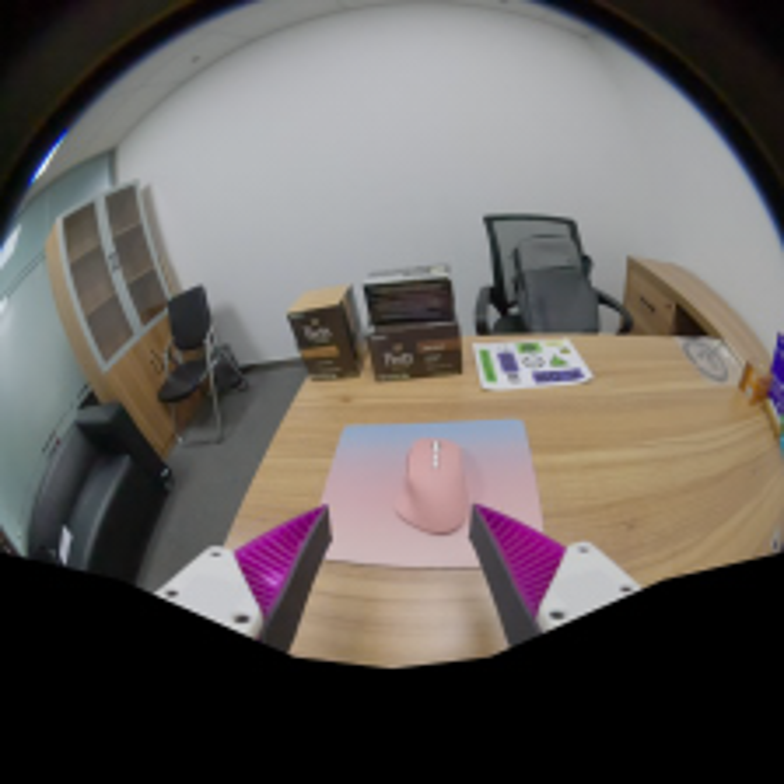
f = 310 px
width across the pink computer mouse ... 65 mm
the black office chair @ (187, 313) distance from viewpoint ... 1611 mm
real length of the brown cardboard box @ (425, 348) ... 137 mm
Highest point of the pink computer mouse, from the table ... 43 mm
